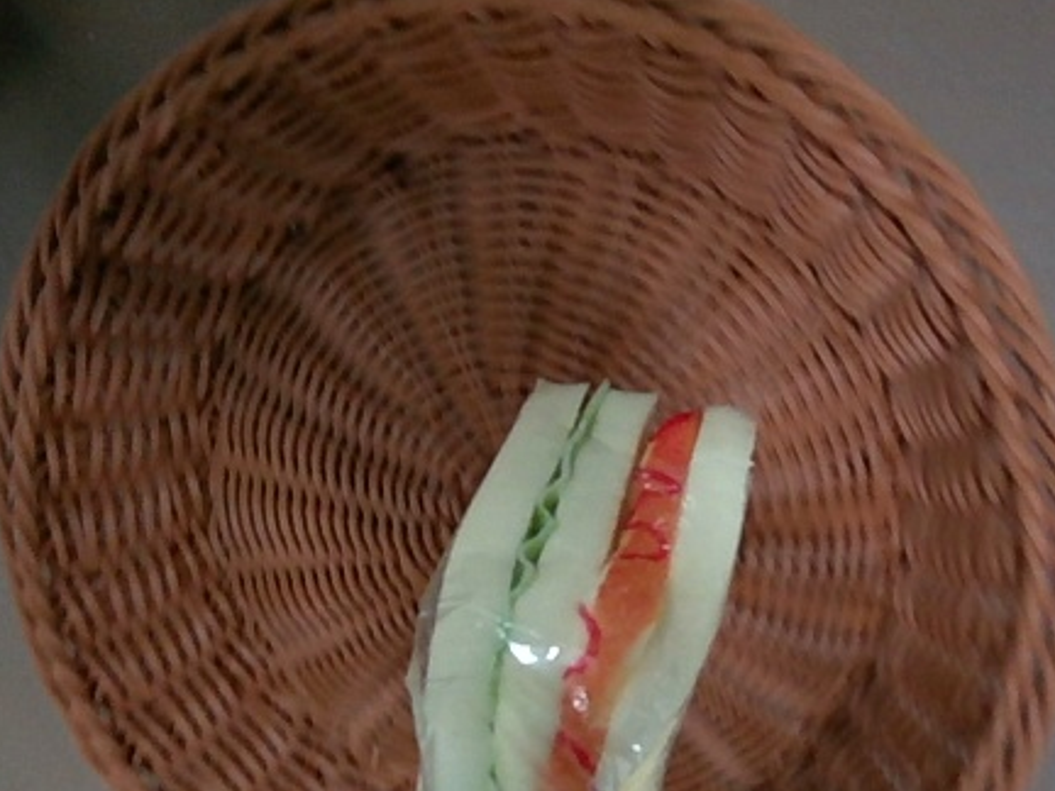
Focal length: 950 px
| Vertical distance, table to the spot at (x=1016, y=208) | 0 mm |
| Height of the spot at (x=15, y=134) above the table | 0 mm |
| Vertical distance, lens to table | 276 mm |
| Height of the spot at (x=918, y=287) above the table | 34 mm |
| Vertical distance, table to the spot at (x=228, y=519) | 21 mm |
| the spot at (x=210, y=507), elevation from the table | 22 mm |
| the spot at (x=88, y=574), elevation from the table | 49 mm |
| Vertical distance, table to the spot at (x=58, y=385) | 55 mm |
